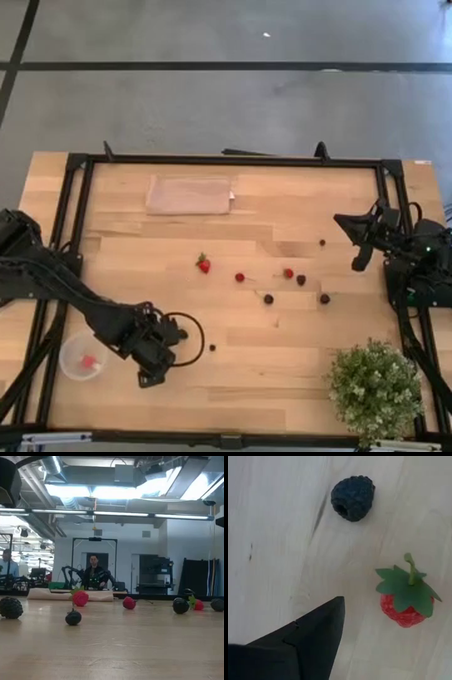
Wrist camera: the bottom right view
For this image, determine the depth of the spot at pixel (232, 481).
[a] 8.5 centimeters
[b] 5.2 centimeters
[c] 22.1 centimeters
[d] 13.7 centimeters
[d]
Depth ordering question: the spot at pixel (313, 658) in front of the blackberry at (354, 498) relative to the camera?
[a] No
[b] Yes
[b]
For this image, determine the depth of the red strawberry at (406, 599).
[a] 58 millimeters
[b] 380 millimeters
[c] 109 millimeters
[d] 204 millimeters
[c]
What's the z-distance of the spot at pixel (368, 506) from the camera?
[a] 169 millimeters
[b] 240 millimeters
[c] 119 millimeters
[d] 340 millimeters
[c]
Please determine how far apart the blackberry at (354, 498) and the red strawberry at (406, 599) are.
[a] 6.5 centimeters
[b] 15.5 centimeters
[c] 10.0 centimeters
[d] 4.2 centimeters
[a]
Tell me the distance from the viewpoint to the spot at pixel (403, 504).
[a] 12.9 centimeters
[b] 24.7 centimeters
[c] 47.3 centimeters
[a]
